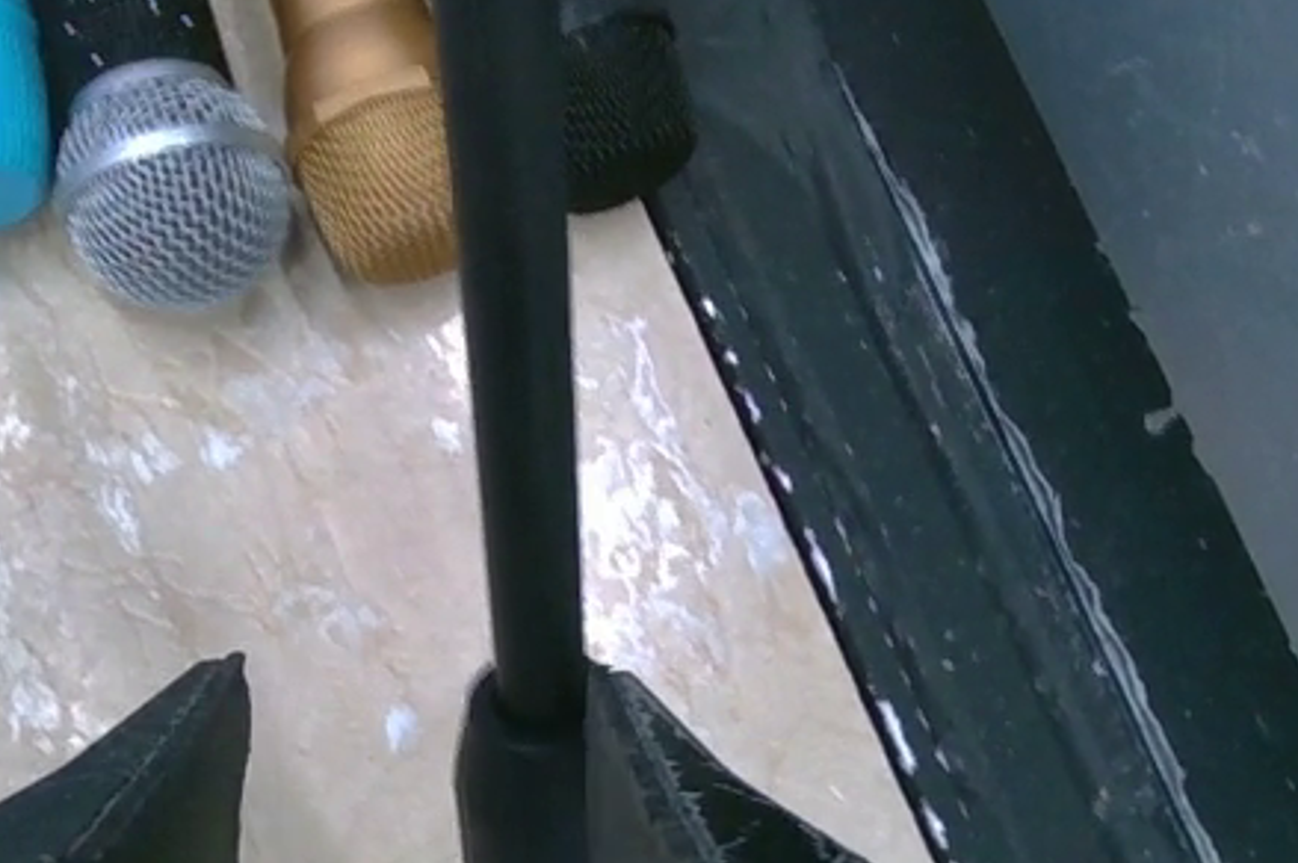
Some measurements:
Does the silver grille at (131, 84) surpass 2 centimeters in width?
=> yes
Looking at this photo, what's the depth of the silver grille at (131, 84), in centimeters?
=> Around 26.9 centimeters.
